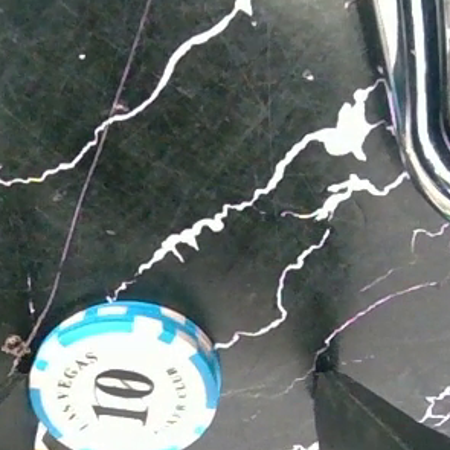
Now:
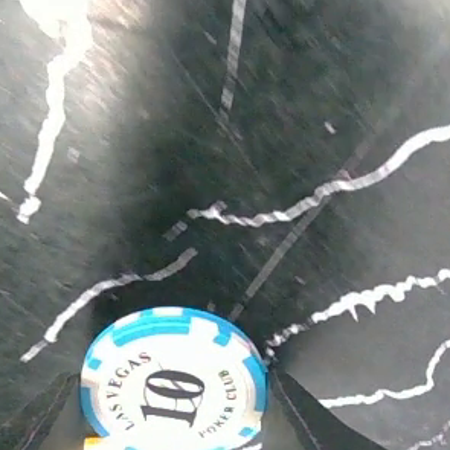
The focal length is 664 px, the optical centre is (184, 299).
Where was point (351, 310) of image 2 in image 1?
[174, 251]
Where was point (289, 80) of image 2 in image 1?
[19, 12]
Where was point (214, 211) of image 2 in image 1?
out of view
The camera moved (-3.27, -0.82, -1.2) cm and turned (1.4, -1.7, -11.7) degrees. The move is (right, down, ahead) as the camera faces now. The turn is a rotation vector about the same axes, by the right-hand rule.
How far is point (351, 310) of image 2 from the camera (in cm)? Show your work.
Same point in image 1: (174, 251)
Lens distortion: small
Corrected for the turn = (174, 251) rotated by (-1.4, 1.7, 11.7) degrees = (202, 268)
Parallax in x = 202 - 351 = -149 px
Pixels from centre = 202 - 184 = 18 px
Depth = (focal length · move right - pixels from centre · move ahead) / parallax = (664 · (-3.27) - 18 · (-1.2)) / (-149) = (-2171.28 - (-21.6)) / (-149) = -2149.68 / (-149) = 14.4 cm
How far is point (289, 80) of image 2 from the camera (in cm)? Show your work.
Same point in image 1: (19, 12)
Lens distortion: small
Corrected for the turn = (19, 12) rotated by (-1.4, 1.7, 11.7) degrees = (100, 8)
Parallax in x = 100 - 289 = -189 px
Pixels from centre = 100 - 184 = -84 px
Depth = (focal length · move right - pixels from centre · move ahead) / parallax = (664 · (-3.27) - (-84) · (-1.2)) / (-189) = (-2171.28 - 100.8) / (-189) = -2272.08 / (-189) = 12.0 cm
